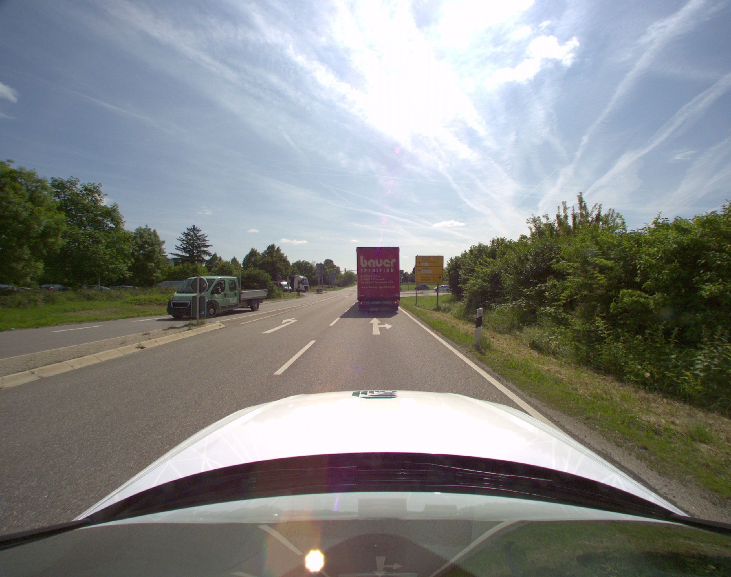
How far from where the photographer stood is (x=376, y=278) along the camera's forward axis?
53.4 ft

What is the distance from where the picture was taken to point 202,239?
73805 millimetres

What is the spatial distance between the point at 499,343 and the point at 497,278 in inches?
273

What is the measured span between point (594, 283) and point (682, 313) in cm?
228

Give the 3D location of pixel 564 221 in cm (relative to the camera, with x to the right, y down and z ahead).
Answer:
(1092, -363, 1542)

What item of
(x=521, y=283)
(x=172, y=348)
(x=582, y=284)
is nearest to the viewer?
(x=172, y=348)

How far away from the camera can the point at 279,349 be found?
6731 millimetres

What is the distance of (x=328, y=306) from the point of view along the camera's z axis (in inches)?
870

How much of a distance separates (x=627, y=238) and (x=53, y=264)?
3134 centimetres

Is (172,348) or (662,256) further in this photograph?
(172,348)

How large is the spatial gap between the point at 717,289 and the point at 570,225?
39.7ft

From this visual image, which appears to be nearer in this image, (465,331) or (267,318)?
(465,331)

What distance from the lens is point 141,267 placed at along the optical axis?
1175 inches

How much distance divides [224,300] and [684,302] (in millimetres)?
16773

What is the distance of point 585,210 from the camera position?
15.2 metres

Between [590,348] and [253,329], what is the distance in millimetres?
9890

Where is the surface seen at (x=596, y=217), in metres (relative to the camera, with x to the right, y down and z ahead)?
(12.43, -3.75, 15.03)

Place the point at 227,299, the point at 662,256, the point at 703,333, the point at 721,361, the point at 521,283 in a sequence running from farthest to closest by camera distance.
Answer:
the point at 227,299
the point at 521,283
the point at 662,256
the point at 703,333
the point at 721,361

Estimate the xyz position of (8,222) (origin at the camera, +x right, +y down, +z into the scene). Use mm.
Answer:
(-16937, -2982, 12796)

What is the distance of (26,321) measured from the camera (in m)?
11.9

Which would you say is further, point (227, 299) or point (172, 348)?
point (227, 299)

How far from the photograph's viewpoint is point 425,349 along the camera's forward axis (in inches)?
267

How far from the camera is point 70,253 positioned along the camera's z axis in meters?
20.1
